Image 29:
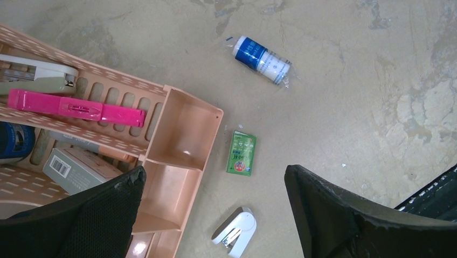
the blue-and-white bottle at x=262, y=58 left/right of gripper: right
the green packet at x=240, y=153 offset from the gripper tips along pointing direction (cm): 11.1
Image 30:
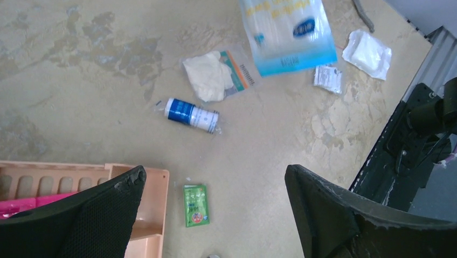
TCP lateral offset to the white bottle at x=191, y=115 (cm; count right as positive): -5.3
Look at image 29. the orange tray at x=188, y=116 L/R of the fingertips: left
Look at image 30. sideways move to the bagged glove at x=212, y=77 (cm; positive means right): -2.4
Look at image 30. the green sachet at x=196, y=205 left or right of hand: left
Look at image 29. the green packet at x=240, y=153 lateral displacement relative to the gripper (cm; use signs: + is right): 2.0
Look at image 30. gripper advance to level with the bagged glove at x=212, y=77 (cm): 25.1
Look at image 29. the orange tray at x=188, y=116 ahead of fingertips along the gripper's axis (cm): 16.0
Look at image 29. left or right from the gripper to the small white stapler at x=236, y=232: right
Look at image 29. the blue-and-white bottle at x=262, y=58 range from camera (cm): 31.6
